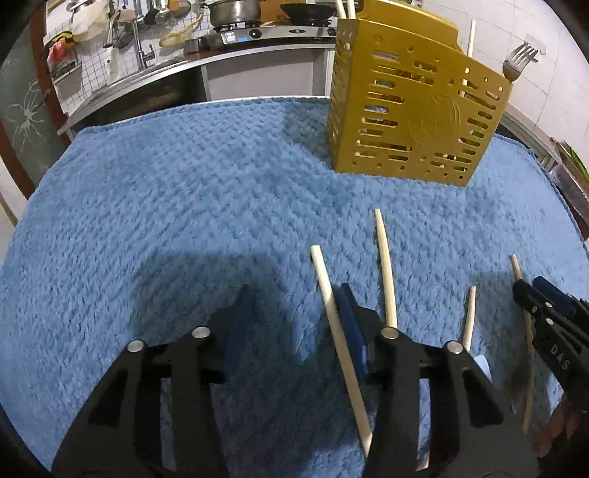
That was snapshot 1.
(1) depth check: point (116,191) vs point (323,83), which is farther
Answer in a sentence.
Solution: That's point (323,83).
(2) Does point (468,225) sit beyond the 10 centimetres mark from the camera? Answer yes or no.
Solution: yes
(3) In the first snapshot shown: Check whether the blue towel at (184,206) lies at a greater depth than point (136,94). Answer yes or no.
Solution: no
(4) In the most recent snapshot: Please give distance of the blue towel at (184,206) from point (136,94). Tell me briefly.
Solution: ~85.4 centimetres
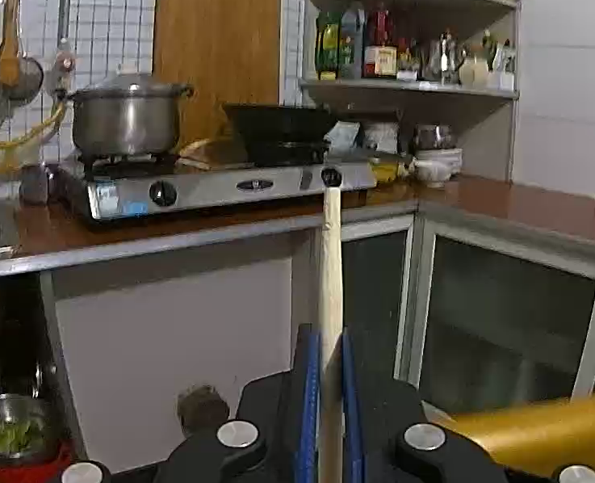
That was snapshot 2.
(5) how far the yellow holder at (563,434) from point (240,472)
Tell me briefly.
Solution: Around 10.4 centimetres, point to point.
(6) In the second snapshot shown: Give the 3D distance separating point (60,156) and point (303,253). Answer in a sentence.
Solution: That's roughly 71.2 centimetres.
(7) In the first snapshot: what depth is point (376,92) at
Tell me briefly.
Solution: Roughly 12.9 centimetres.
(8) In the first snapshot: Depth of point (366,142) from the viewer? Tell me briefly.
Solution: Maybe 16.4 centimetres.
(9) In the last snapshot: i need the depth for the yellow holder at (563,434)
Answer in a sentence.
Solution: That's 12.6 centimetres.
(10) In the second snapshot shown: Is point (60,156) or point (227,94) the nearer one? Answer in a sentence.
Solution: Point (60,156) is closer to the camera.
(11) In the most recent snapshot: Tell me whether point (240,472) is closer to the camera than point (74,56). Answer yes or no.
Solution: yes
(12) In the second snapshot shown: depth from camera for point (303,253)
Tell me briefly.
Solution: Looks like 113.7 centimetres.
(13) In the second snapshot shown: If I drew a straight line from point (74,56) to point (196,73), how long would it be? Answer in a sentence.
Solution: The distance is about 37.2 centimetres.
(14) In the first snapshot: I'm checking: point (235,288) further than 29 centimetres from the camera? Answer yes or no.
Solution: no
